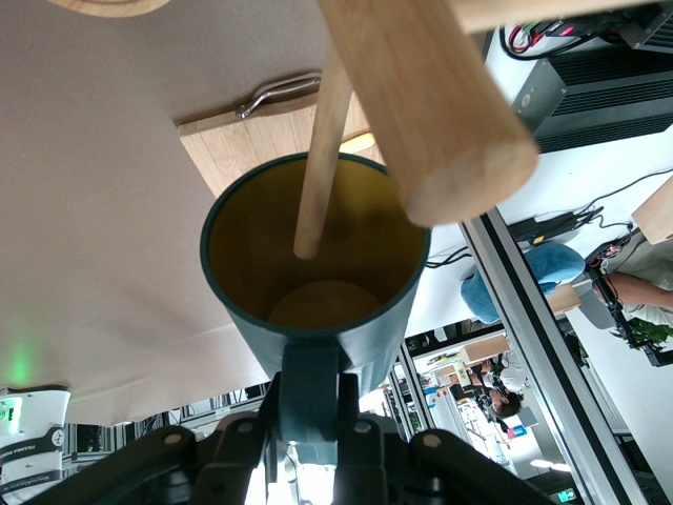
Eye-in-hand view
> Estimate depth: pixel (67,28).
The camera is 29.7 cm from pixel (67,28).
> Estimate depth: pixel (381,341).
The camera is 14.1 cm from pixel (381,341).
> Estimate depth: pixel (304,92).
The camera is 40.4 cm from pixel (304,92).
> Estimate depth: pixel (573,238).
The camera is 111.4 cm from pixel (573,238).
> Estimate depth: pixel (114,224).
The camera is 51.0 cm from pixel (114,224).
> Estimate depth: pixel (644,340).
The camera is 127.4 cm from pixel (644,340).
